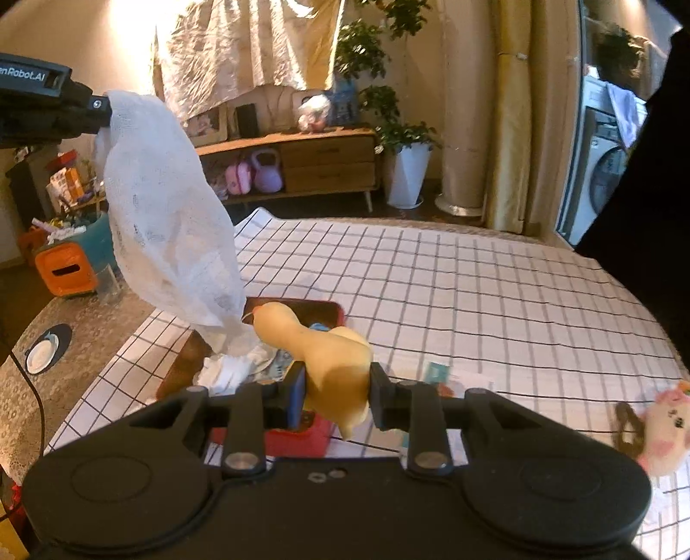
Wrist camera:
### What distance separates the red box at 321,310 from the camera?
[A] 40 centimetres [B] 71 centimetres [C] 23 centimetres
A

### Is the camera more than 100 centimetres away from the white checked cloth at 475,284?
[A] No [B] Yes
A

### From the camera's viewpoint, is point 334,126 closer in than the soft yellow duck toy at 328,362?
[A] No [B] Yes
A

